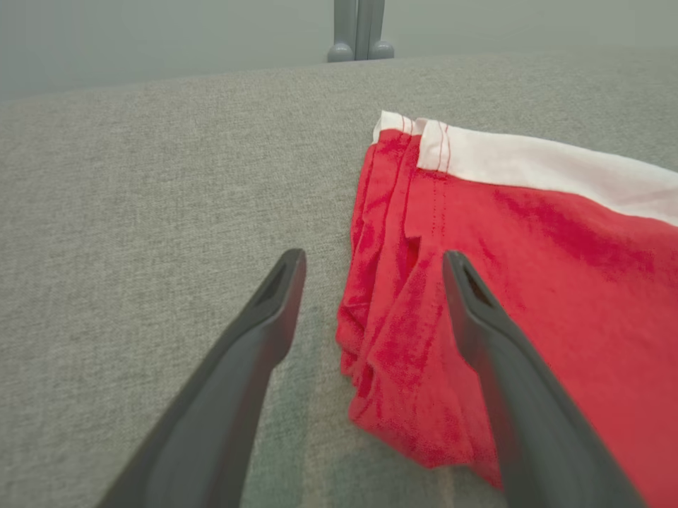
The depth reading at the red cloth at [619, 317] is 12.0 cm.
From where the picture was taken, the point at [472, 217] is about 14.8 cm away.
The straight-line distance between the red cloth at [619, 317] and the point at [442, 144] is 10.3 cm.
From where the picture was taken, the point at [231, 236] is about 15.2 cm away.
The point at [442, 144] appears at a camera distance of 16.2 cm.
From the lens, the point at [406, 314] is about 11.9 cm away.
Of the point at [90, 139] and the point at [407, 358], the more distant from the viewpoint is the point at [90, 139].
